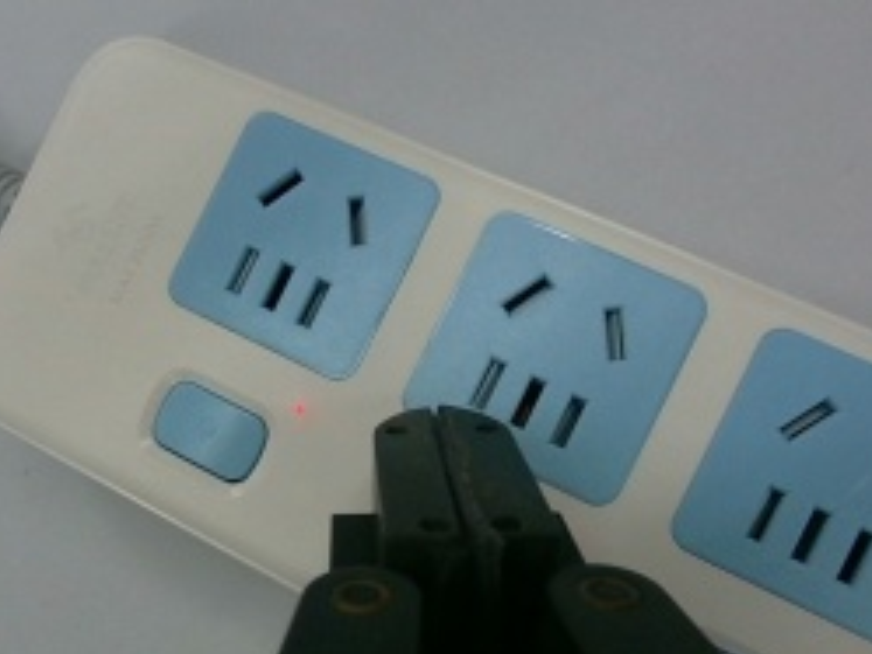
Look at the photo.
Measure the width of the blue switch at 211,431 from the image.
1.1 centimetres.
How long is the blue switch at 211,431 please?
1.9 centimetres.
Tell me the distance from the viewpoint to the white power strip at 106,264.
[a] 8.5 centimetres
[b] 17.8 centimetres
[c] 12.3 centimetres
[c] 12.3 centimetres
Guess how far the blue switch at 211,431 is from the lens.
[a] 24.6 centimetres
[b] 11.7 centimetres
[b] 11.7 centimetres
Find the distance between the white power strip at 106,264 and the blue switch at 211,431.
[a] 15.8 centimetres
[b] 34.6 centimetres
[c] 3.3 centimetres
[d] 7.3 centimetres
[c] 3.3 centimetres
